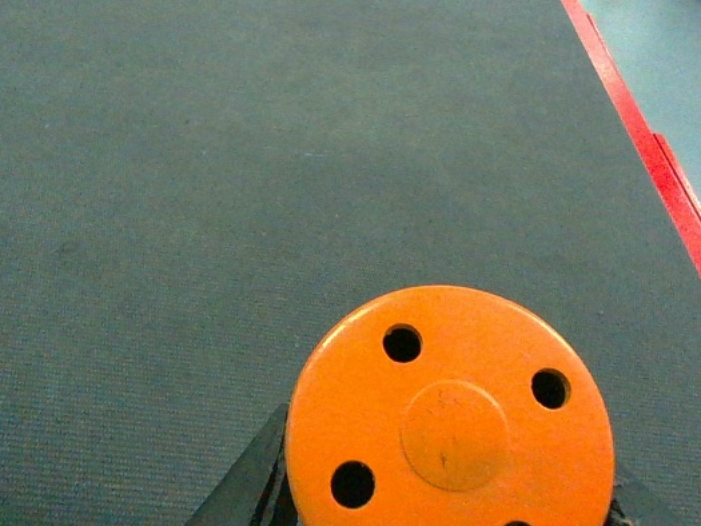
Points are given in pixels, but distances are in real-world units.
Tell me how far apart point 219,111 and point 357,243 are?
0.159 m

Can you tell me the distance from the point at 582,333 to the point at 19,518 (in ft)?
0.923

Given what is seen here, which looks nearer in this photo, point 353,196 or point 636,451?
point 636,451

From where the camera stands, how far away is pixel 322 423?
2.84 inches

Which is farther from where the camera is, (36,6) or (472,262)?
(36,6)

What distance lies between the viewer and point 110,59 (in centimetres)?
42.3

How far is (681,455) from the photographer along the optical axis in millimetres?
255

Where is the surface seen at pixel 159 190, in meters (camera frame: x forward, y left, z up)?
(0.328, 0.116, 0.044)

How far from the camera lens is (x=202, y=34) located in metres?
0.475

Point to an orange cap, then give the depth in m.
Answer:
(451, 433), 0.071 m

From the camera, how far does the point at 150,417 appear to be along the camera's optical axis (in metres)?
0.233

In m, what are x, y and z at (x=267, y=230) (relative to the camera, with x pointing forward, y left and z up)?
(0.316, 0.049, 0.019)

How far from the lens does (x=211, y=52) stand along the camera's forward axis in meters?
0.453

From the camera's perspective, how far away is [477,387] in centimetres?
7.2

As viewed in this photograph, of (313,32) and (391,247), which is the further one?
(313,32)

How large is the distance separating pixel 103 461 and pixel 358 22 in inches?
18.43

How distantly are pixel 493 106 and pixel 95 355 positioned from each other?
37.0cm

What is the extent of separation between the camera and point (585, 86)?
0.520m
